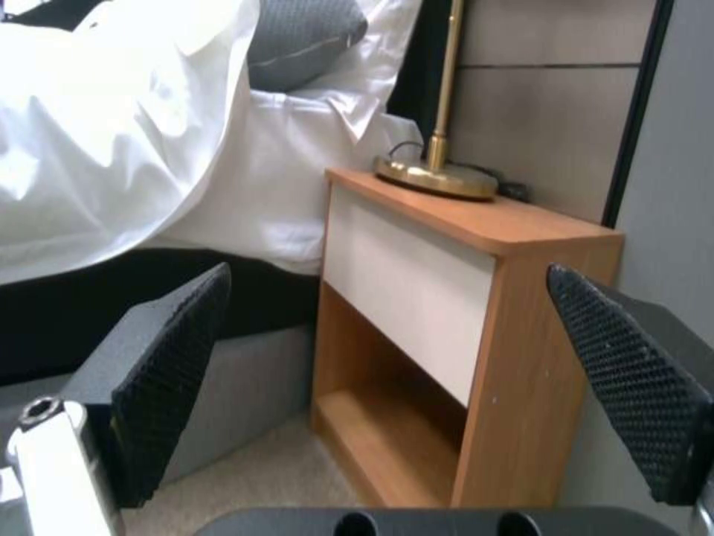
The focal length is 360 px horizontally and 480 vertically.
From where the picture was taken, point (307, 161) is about 60.5 cm away.
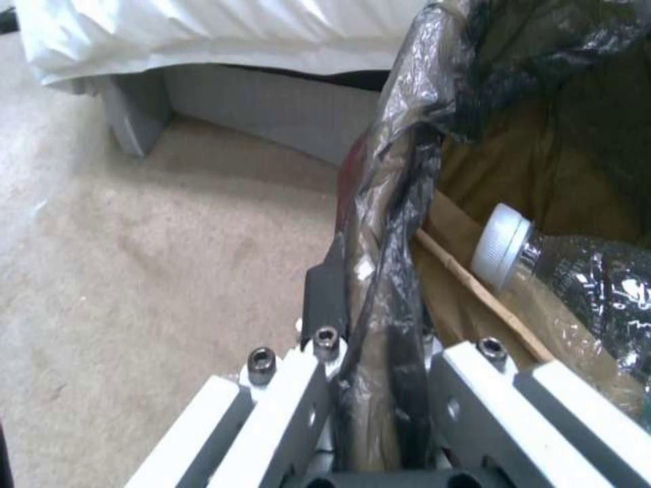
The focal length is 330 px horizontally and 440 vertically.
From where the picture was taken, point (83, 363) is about 51.2 cm away.
